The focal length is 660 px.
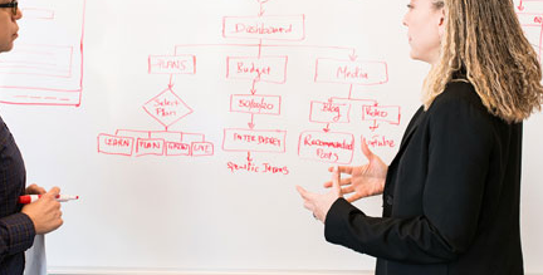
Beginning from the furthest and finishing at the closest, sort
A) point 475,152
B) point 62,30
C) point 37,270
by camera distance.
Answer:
point 62,30 → point 37,270 → point 475,152

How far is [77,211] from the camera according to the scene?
2124 mm

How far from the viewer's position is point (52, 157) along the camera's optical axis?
2.11 metres

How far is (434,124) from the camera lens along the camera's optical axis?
1344 mm

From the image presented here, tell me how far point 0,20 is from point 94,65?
637 mm

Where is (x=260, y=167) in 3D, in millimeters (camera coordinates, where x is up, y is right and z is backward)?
(-96, -33, -2107)

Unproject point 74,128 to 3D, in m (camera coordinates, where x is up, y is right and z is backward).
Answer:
(0.03, -0.62, -2.10)

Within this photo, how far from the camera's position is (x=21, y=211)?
4.83ft

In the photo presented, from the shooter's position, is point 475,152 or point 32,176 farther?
point 32,176

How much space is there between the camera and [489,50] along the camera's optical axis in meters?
1.36

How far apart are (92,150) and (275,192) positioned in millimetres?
594

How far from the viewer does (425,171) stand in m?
1.39

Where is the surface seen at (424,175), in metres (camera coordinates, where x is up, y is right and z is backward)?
(-0.08, 0.32, -1.39)

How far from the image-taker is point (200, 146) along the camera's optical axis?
6.89ft

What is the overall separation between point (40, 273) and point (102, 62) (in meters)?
0.69

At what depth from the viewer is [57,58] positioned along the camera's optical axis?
2.07m

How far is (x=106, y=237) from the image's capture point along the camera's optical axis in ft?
7.02

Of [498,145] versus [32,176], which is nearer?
[498,145]

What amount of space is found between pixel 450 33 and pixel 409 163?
290 mm

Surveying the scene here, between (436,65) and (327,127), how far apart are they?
0.71 m

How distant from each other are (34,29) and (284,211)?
3.16 feet

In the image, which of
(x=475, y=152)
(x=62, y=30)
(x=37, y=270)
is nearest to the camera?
(x=475, y=152)

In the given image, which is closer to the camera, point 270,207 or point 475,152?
point 475,152
